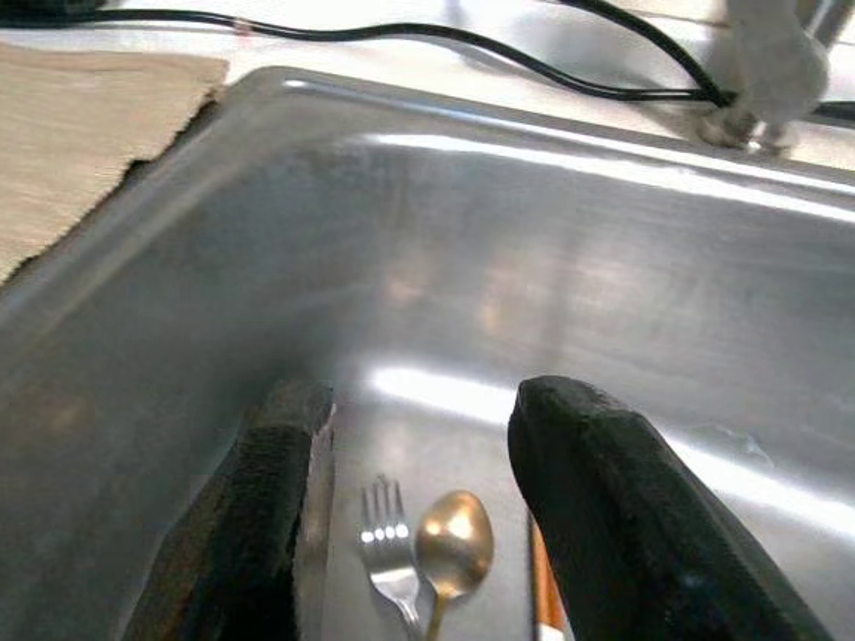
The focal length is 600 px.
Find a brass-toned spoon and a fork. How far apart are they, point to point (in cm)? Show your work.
Brass-toned spoon: at (454, 542), depth: about 32.9 cm
Fork: at (394, 557), depth: about 32.2 cm
Gap in the image plane: about 3.4 cm
Depth gap = 32.9 - 32.2 = 0.7 cm
Total distance = sqrt(gap in the image plane^2 + depth gap^2) = sqrt(3.4^2 + 0.7^2) = 3.5 cm
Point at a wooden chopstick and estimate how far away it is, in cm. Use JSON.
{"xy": [546, 625], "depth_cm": 30.2}
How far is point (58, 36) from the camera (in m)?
0.346
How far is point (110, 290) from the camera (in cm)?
20.6
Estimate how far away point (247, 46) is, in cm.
35.1
